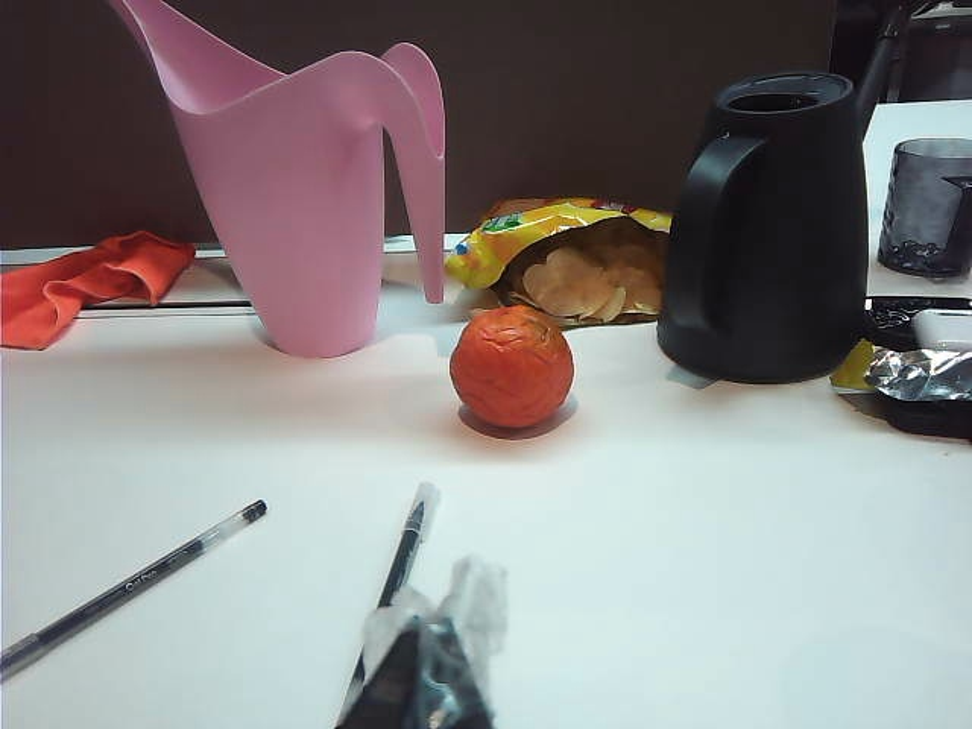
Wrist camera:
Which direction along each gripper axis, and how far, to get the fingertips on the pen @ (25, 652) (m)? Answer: Left by 0.195 m, then down by 0.179 m, then forward by 0.121 m
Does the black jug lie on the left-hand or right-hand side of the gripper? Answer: Right
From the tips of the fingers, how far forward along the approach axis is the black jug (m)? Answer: ~0.329 m
